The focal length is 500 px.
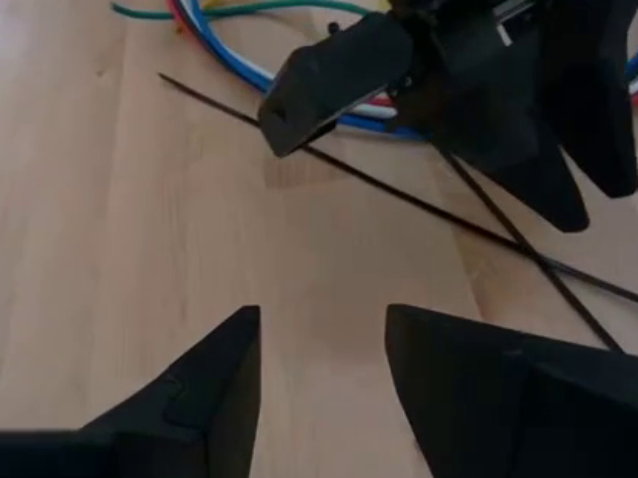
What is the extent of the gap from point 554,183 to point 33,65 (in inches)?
12.99

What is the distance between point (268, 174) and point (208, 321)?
87 mm

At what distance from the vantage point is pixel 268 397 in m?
0.20

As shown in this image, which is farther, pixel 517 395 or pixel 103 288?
pixel 103 288

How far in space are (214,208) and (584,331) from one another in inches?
6.99

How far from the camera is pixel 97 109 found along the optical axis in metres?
0.30

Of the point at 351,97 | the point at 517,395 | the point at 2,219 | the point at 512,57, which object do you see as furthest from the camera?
the point at 2,219

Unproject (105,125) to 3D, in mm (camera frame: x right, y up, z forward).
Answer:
(-130, 69, 292)

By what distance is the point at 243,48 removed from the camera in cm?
32.3

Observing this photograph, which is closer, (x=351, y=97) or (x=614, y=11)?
(x=351, y=97)

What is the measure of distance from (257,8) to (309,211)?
6.90 inches

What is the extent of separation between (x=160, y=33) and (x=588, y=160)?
0.906ft

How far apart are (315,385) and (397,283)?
0.192 ft

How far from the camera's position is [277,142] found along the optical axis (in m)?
0.18

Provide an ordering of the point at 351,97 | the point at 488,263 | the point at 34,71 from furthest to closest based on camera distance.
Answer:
the point at 34,71
the point at 488,263
the point at 351,97

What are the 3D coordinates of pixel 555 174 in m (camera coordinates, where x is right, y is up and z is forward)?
(0.085, 0.023, 0.186)

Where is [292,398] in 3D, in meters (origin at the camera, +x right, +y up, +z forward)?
(-0.011, -0.065, 0.202)

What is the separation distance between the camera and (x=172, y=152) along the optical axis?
0.28 m

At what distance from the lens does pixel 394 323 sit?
0.10 m

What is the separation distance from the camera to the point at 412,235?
240 mm

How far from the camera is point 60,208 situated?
10.26 inches

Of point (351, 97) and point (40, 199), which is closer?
point (351, 97)

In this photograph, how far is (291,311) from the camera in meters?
0.22
